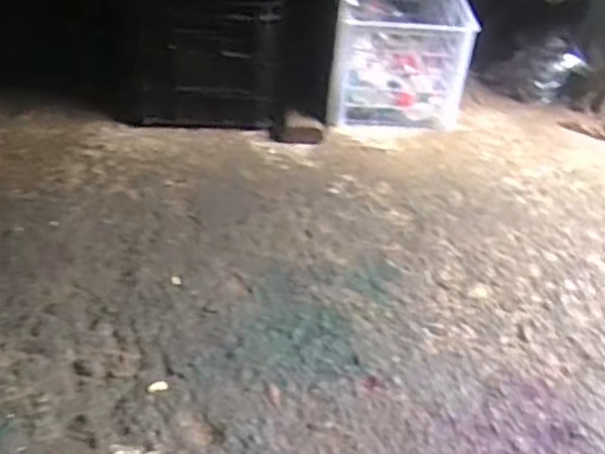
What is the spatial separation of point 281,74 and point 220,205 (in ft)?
1.092

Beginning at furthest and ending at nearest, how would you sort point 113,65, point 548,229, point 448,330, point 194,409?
1. point 113,65
2. point 548,229
3. point 448,330
4. point 194,409

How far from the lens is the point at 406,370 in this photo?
1101mm

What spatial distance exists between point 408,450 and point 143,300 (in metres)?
0.507

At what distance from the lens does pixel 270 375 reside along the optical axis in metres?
1.079

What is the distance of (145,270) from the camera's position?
1.242m

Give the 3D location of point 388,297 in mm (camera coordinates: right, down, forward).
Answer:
(153, 125, 1221)

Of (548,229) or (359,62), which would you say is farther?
(359,62)

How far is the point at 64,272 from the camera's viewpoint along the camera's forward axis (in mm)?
1233

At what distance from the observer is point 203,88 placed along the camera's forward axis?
1557mm

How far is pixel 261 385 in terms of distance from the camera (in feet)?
3.485

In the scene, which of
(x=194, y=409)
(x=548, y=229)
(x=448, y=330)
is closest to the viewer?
(x=194, y=409)

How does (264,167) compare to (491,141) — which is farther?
(491,141)

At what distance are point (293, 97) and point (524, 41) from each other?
777mm

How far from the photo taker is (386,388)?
1.067 metres

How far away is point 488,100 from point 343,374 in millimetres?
971

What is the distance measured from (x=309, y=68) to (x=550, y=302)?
68.9 centimetres

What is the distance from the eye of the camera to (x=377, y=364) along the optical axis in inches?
43.59

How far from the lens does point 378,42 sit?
160.5 centimetres

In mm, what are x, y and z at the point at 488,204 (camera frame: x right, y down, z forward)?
(389, -48, 1433)

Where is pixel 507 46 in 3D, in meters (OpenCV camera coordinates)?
(0.579, -0.511, 1.932)

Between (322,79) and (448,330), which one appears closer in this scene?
(448,330)

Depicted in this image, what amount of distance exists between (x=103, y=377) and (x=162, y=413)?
0.124 meters
